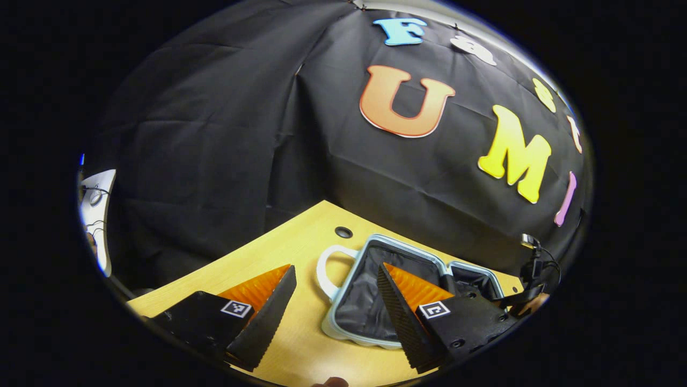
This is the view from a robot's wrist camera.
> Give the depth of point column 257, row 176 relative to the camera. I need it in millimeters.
547 mm
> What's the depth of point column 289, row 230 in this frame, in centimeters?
37.2 cm
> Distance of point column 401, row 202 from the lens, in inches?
20.2 in
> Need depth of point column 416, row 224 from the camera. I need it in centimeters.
51.3 cm
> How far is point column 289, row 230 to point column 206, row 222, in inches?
16.8 in
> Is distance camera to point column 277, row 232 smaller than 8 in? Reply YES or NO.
NO
